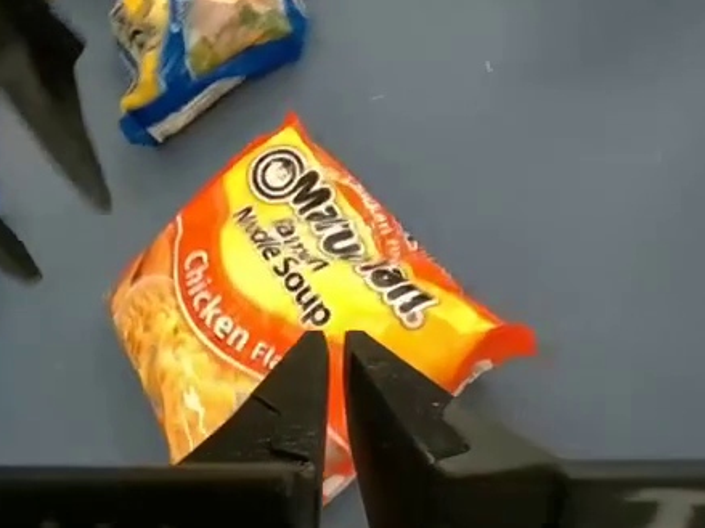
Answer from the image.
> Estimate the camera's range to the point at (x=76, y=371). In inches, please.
9.2 in.
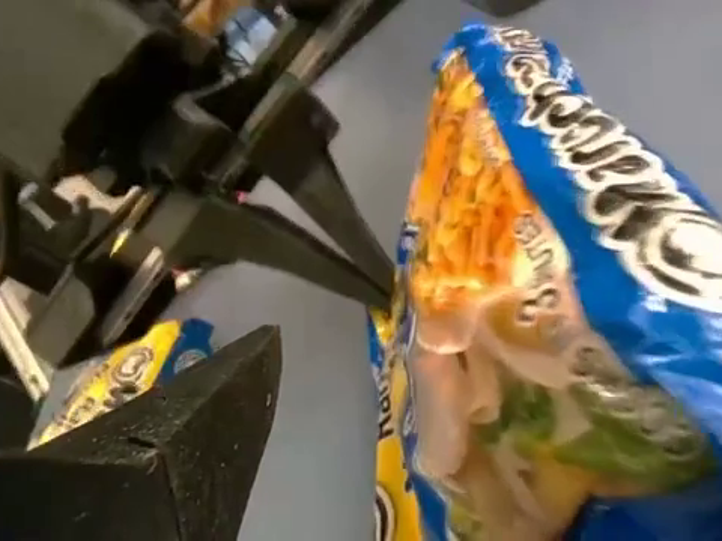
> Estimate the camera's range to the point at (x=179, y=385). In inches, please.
3.0 in.
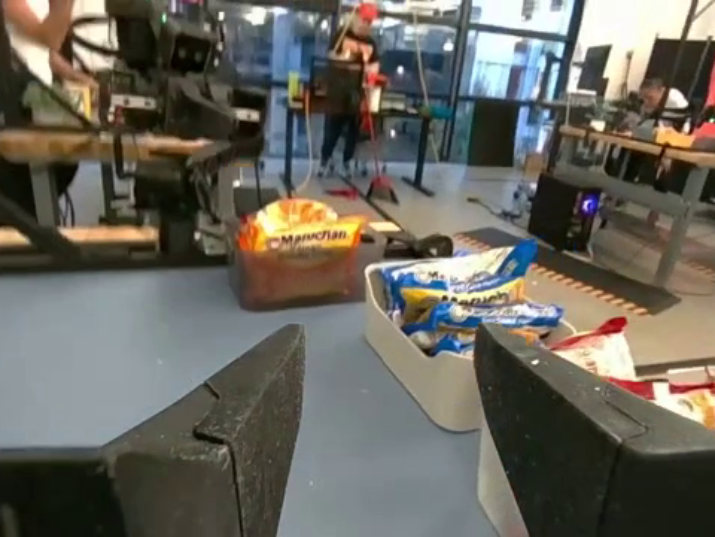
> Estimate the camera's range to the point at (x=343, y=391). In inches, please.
17.9 in.
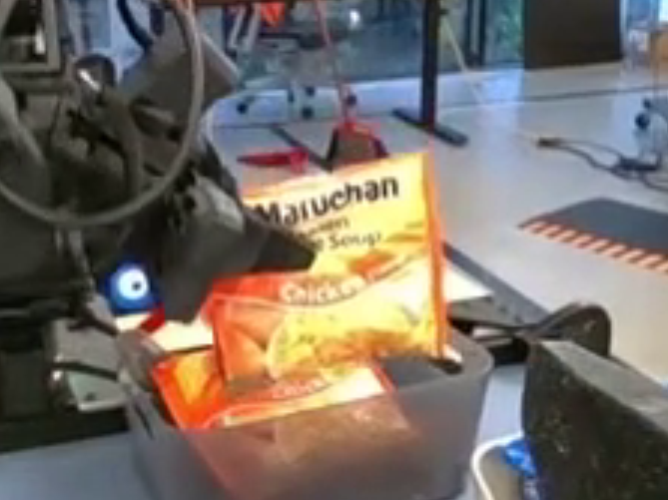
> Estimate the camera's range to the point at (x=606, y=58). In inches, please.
216.2 in.
